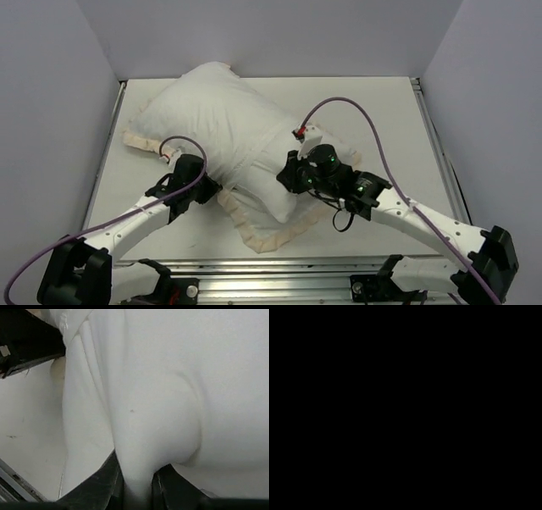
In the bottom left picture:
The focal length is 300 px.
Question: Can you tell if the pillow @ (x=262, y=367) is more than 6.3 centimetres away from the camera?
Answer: yes

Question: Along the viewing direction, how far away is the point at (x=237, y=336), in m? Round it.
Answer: 0.16 metres

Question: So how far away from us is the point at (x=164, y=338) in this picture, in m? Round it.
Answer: 0.16 metres

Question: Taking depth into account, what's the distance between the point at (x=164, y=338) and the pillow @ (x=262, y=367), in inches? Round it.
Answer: 2 inches

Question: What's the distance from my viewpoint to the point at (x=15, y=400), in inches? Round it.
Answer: 17 inches

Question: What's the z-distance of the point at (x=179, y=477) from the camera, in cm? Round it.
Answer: 10 centimetres

